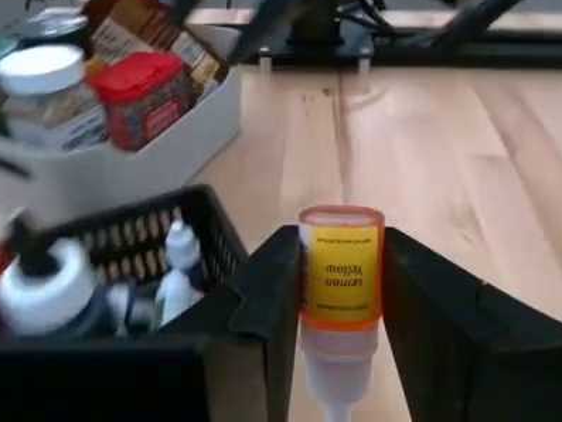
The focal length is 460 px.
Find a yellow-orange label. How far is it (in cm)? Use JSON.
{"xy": [343, 247], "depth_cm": 9.2}
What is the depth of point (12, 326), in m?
0.16
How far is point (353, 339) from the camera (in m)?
0.10
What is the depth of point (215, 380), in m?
0.04
